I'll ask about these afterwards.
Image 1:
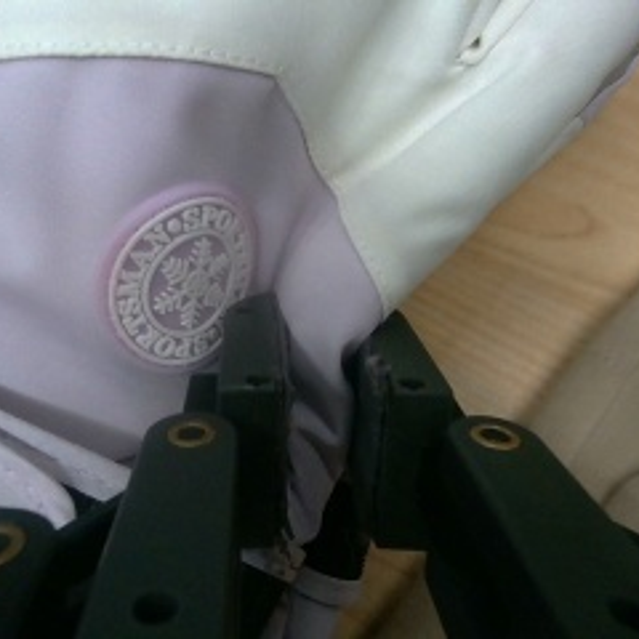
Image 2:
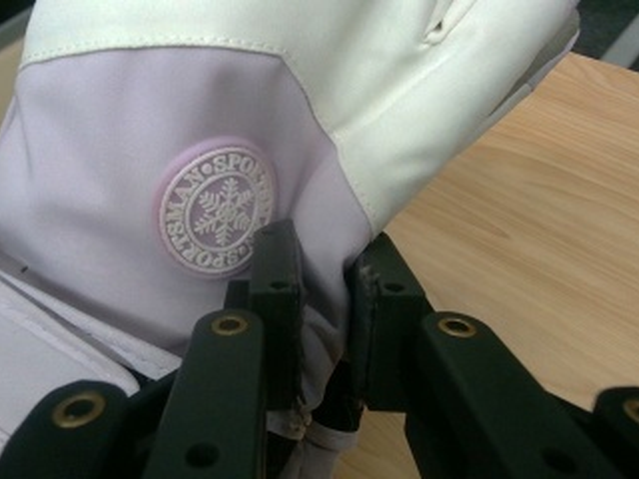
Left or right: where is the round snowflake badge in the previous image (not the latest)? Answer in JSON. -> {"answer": "left"}
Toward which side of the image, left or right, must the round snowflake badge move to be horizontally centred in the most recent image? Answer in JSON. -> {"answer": "right"}
